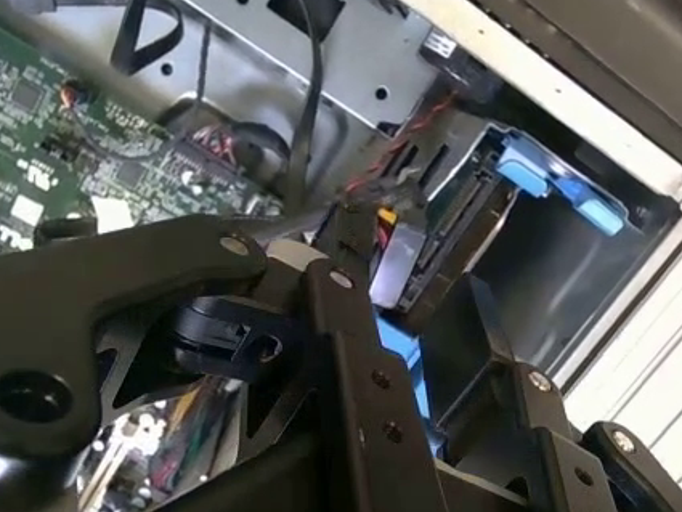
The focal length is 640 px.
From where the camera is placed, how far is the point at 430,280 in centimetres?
21.4

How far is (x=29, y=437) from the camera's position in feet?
0.203

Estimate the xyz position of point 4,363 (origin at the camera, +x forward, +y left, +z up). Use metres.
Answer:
(0.067, 0.035, -0.011)

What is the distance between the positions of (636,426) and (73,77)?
15.77 inches

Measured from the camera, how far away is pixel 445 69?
0.690 feet

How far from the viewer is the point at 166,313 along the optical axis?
10.0 cm

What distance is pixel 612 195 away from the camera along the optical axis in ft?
0.678

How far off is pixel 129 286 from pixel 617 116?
0.505ft

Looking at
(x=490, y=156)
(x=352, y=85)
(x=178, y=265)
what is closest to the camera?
(x=178, y=265)

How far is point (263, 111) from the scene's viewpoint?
13.32 inches

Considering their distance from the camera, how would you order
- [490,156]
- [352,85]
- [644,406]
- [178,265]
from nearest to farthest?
[178,265] < [490,156] < [352,85] < [644,406]

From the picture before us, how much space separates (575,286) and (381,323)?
8.4cm

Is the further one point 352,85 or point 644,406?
point 644,406

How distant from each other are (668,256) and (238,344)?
159 millimetres

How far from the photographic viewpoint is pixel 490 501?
8.6cm

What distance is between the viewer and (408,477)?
0.074 metres

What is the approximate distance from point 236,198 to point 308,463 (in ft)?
0.893

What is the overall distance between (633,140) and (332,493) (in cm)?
15.7

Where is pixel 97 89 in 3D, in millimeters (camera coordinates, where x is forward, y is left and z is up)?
(326, 119, 82)

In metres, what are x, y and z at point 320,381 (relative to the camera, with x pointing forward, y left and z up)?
(0.092, 0.003, -0.018)

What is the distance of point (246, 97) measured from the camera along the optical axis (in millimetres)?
337

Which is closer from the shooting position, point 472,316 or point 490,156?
point 472,316

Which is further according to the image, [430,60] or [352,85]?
[352,85]
